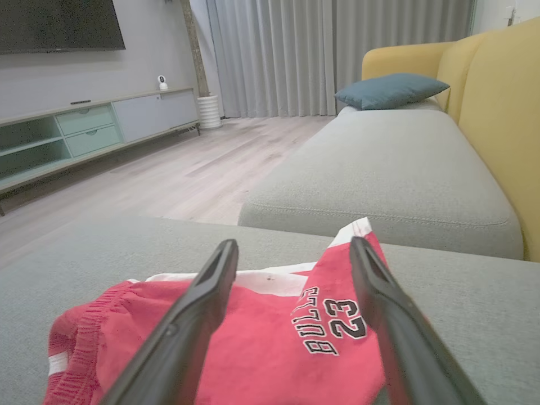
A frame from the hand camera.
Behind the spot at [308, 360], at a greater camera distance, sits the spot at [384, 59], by 2.3 metres.
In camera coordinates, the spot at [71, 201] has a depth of 1.8 metres.
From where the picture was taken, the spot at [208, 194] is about 1.6 metres away.
